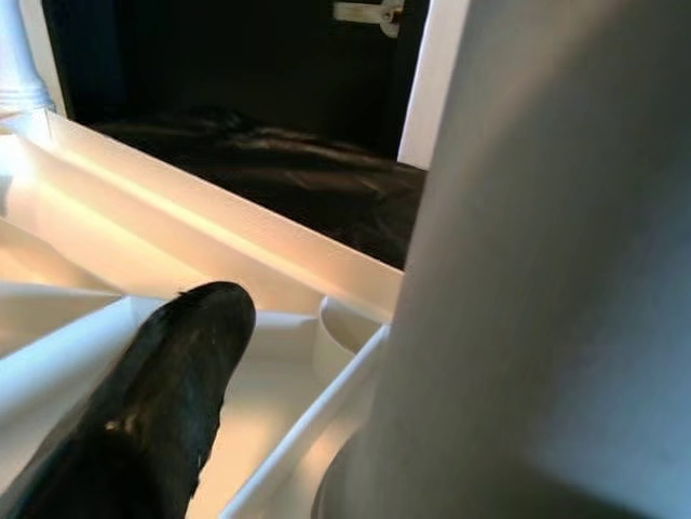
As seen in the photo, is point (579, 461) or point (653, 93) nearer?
point (579, 461)

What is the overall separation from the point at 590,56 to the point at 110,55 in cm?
97.5

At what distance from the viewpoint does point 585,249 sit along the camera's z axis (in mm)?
69

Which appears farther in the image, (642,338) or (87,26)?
(87,26)

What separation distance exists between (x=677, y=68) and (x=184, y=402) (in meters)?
0.114

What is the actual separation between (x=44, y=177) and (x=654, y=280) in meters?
0.370

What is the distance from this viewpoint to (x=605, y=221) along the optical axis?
0.221ft

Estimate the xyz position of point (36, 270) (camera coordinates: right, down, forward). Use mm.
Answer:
(-165, 9, 228)

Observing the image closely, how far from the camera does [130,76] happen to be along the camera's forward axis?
876 millimetres

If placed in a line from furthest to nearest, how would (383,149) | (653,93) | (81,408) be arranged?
(383,149)
(653,93)
(81,408)

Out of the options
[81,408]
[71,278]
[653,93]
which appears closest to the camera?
[81,408]

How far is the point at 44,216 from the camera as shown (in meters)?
0.279

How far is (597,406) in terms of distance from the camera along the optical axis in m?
0.065

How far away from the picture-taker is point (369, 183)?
46.4 centimetres

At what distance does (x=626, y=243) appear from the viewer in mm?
65

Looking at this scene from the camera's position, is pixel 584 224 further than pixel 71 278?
No

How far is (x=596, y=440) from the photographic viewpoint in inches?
2.56

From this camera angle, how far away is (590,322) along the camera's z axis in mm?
67

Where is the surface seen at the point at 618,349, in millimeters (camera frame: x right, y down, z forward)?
(40, 14, 64)

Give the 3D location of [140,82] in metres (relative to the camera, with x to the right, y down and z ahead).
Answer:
(-0.414, -0.345, 0.868)

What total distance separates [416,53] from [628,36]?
1.648ft

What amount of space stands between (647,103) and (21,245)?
0.296m

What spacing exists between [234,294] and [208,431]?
0.097 ft
